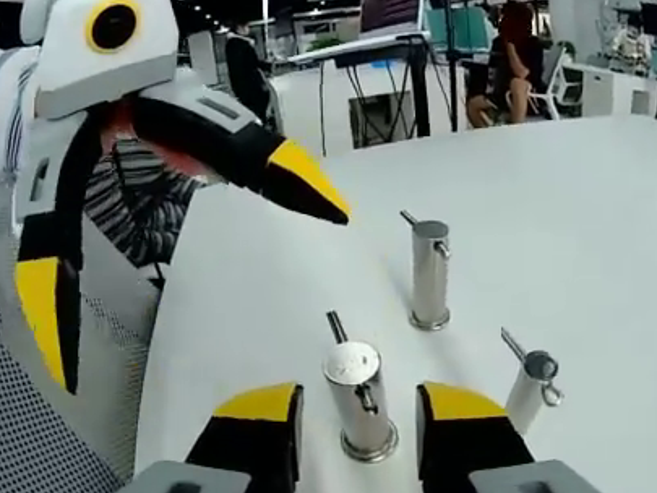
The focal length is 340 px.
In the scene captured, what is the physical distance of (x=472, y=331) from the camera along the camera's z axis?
18.8 cm

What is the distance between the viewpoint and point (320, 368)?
187 millimetres

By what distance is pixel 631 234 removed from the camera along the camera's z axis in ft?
0.743

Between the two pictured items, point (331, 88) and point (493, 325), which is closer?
point (493, 325)

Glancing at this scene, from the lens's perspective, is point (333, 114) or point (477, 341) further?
point (333, 114)

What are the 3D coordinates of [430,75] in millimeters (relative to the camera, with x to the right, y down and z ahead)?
(580, -978, 1733)

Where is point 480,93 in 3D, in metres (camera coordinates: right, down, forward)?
(1.037, -1.046, 2.019)

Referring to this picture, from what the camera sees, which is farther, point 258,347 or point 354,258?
point 354,258

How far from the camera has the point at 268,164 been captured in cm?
16.0

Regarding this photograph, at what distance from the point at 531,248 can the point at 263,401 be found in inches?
9.41

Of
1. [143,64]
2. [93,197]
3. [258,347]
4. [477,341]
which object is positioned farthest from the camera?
[93,197]

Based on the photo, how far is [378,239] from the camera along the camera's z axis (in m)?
0.295

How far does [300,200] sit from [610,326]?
20.5cm

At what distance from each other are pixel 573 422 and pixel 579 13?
6133mm

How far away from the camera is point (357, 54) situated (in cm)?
55.5

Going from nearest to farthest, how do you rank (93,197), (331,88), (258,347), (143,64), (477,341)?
(143,64) → (477,341) → (258,347) → (93,197) → (331,88)

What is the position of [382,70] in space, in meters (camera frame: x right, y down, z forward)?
(0.297, -0.995, 1.749)

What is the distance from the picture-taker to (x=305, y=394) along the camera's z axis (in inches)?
6.80

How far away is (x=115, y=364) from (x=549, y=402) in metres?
0.256

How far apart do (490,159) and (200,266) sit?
1.245 ft

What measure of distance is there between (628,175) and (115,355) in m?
0.598

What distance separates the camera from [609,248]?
219mm

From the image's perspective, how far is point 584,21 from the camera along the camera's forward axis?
129.85 inches
